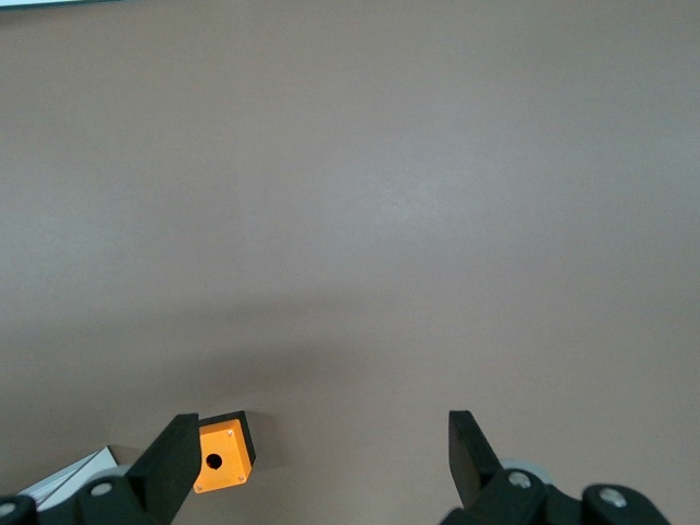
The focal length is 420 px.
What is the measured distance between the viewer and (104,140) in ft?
1.964

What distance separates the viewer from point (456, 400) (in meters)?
0.622

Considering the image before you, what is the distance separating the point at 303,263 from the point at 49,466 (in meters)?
0.491

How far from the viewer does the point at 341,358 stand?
2.030 ft

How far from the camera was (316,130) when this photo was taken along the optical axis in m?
0.596

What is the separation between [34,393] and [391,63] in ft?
2.322

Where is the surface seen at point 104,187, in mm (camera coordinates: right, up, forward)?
(-356, 110, 603)

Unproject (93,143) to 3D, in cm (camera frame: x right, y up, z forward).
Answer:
(-37.0, 17.2, 59.9)

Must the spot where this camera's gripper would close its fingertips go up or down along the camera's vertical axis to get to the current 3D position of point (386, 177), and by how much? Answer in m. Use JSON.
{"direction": "up", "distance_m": 0.182}

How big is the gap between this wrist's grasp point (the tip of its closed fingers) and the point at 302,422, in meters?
0.498

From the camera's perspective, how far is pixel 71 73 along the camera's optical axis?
1.945 ft

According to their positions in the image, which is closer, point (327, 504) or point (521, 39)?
point (521, 39)

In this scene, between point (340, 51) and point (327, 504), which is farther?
point (327, 504)

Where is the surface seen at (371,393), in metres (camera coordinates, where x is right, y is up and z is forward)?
(0.027, -0.190, 0.622)

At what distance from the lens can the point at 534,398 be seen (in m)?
0.621

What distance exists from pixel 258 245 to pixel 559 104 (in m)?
0.471

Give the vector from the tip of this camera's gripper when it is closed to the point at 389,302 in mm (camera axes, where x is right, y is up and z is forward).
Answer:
(65, 5, 449)

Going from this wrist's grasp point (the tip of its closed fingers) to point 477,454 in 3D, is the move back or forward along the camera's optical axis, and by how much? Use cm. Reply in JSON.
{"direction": "back", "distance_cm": 4.6}

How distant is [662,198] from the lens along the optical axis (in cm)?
60.1

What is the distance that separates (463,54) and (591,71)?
182mm

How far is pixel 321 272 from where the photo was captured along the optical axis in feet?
2.002

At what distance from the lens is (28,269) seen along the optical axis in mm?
611

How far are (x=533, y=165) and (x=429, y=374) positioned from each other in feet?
1.100

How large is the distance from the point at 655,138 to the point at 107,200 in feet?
2.584
